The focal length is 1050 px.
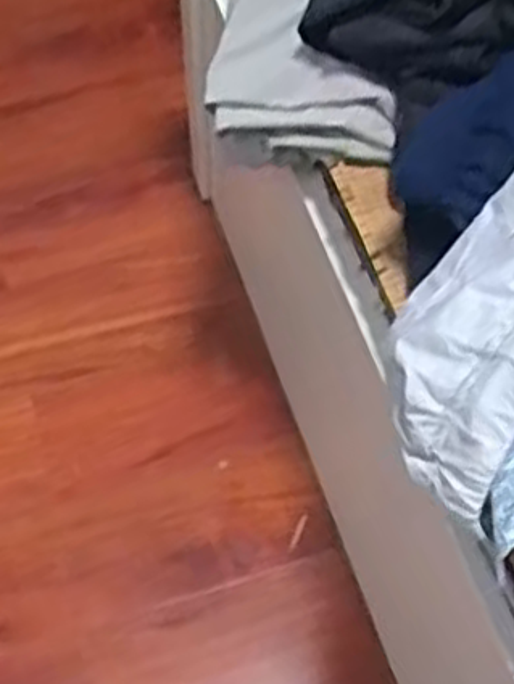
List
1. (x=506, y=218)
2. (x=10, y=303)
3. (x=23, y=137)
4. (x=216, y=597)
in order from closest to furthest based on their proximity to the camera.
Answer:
(x=506, y=218) → (x=216, y=597) → (x=10, y=303) → (x=23, y=137)

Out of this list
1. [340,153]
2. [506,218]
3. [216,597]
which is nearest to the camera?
[506,218]

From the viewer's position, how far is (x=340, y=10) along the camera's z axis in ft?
2.602

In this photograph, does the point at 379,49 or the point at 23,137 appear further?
the point at 23,137

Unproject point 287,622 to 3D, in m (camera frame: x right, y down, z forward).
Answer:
(0.031, 0.288, 1.067)

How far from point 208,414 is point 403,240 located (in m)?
0.438

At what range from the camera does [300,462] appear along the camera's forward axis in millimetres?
1134

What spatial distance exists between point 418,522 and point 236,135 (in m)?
0.463

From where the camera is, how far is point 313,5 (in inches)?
31.90

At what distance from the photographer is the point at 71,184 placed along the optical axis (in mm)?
1366

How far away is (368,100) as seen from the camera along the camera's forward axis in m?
0.814

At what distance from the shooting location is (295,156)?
2.890 feet

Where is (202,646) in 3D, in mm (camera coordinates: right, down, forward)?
(-55, 306, 1039)

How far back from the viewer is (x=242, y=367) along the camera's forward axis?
1.198 meters

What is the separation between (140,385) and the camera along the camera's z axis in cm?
120.6

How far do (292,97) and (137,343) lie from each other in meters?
0.475

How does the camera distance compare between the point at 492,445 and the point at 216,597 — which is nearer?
the point at 492,445

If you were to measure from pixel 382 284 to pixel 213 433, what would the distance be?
419 mm

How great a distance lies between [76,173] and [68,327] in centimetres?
23.7

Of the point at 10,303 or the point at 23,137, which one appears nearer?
the point at 10,303

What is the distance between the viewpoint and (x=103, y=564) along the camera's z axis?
1083mm

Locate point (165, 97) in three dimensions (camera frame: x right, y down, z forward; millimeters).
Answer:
(-123, -325, 1430)

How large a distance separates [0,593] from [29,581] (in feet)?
0.104
